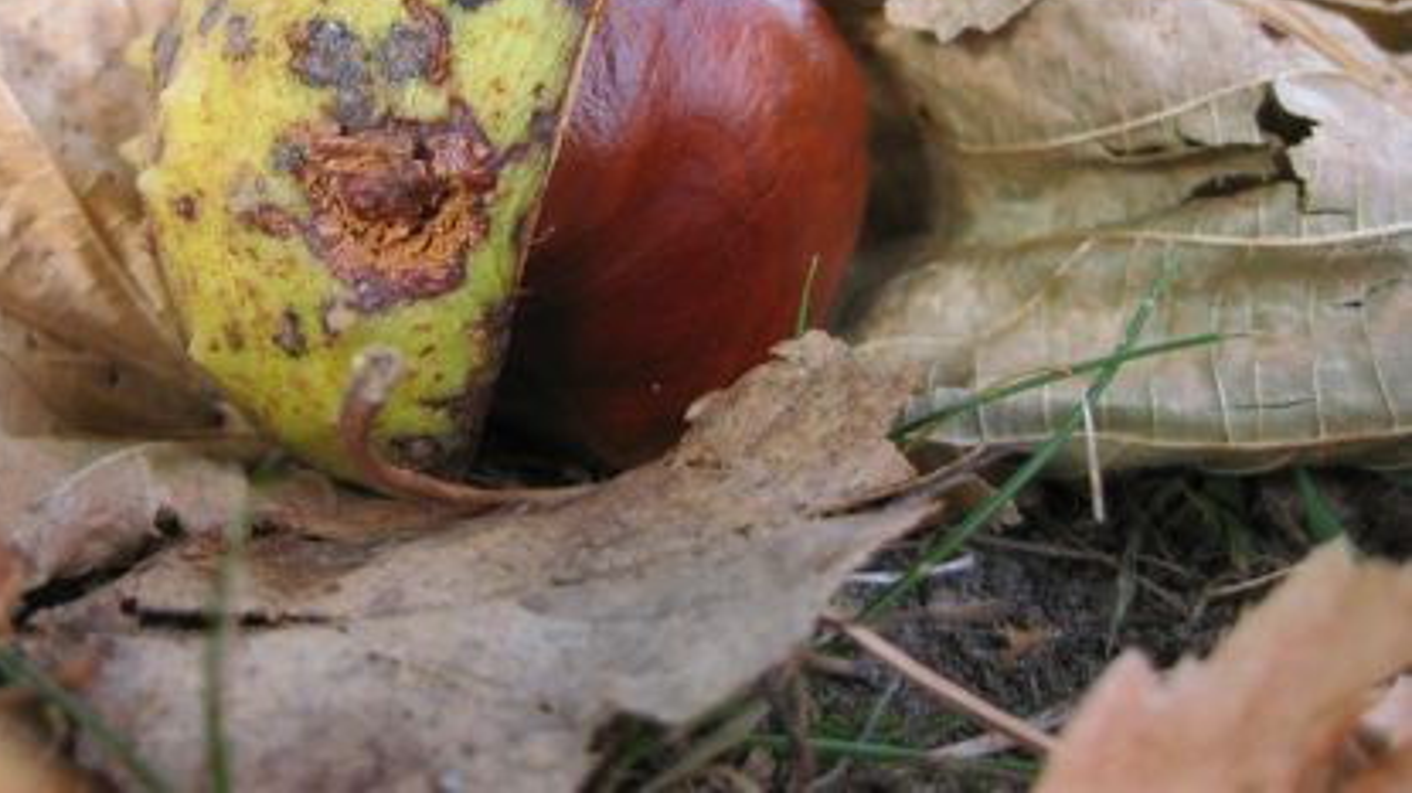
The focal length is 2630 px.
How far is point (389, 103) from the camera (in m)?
0.145
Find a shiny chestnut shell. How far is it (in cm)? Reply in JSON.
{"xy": [688, 199], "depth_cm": 15.9}
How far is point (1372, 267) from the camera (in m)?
0.164
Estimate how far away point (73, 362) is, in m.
0.168
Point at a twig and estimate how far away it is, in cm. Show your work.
Location: (944, 689)
Opposite edges: (828, 617), (1049, 750)
Size in the image = sqrt((1049 - 828)**2 + (750 - 617)**2) = 258 px
Real size ~ 1.4 cm
Depth = focal length * real size / size in the image = 2630 * 1.4 / 258 = 14.3 cm
